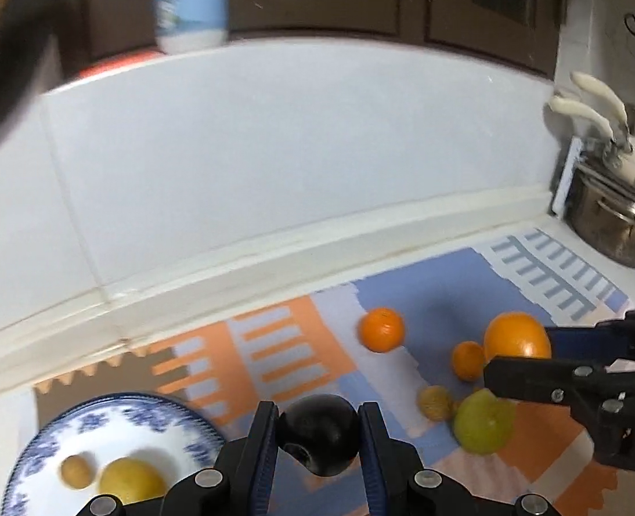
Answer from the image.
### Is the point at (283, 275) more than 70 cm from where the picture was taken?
No

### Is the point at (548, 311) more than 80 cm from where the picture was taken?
No

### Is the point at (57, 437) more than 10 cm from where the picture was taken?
Yes

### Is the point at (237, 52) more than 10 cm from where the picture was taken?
Yes

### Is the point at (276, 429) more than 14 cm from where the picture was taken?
No

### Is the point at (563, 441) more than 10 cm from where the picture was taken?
Yes

